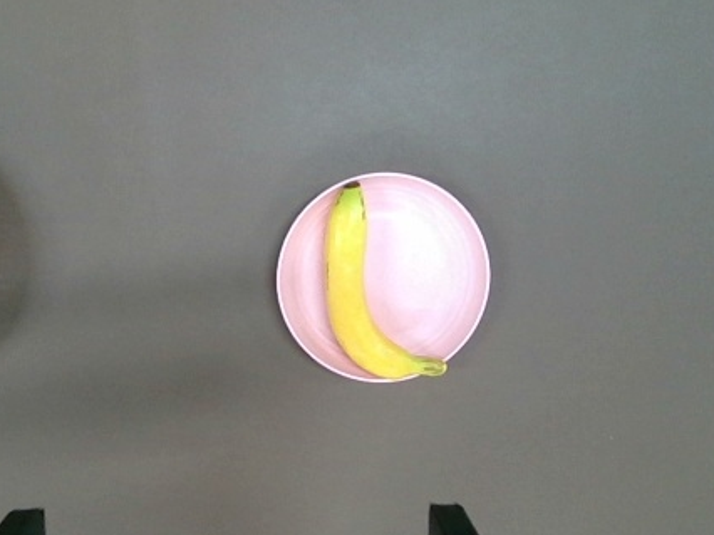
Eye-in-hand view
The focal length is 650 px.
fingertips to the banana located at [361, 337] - 44.4 cm
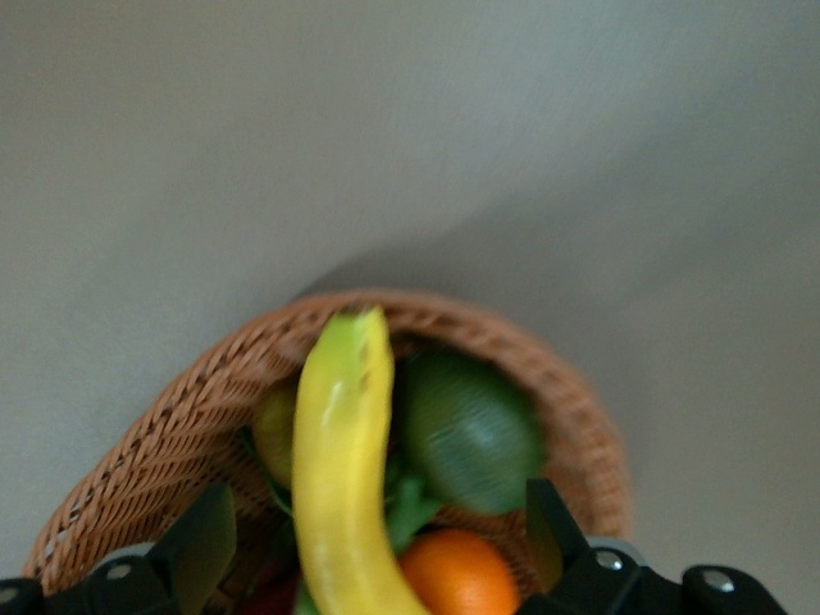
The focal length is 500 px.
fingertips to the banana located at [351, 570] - 6.8 cm
